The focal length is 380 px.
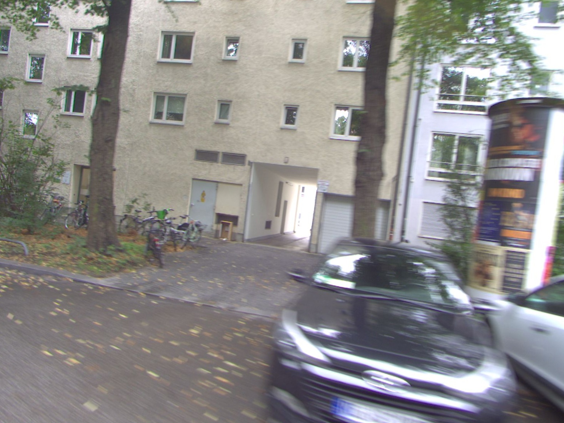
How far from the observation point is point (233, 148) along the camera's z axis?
16.9 metres

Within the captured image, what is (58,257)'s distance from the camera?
26.8 feet

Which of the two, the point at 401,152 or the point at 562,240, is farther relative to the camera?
the point at 401,152

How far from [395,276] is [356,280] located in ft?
3.46

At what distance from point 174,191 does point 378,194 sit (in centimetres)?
1225

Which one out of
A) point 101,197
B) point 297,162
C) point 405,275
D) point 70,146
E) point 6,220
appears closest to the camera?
point 405,275

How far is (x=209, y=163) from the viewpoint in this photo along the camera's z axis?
17.2 metres

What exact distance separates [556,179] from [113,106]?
9.24 metres

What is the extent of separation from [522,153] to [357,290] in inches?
180

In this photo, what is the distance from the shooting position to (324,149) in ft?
52.5

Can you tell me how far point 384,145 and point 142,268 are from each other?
5.89 meters

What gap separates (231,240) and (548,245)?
1242 cm

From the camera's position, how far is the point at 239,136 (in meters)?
16.9

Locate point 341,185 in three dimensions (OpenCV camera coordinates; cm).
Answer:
(250, -105, 1579)

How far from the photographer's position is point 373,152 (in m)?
7.31

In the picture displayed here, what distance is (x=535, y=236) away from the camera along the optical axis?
21.8 ft

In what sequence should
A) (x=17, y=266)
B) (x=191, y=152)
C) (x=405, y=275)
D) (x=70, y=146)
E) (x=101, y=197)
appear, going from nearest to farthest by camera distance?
1. (x=405, y=275)
2. (x=17, y=266)
3. (x=101, y=197)
4. (x=191, y=152)
5. (x=70, y=146)

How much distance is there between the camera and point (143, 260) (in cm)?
918

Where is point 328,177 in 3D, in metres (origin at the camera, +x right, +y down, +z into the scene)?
(1.96, -1.37, 15.92)

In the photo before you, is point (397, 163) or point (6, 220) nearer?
point (6, 220)

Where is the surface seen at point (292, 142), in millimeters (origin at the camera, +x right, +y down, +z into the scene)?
(469, -2839, 16329)

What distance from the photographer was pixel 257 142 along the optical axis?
1668 centimetres

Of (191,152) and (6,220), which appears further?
(191,152)
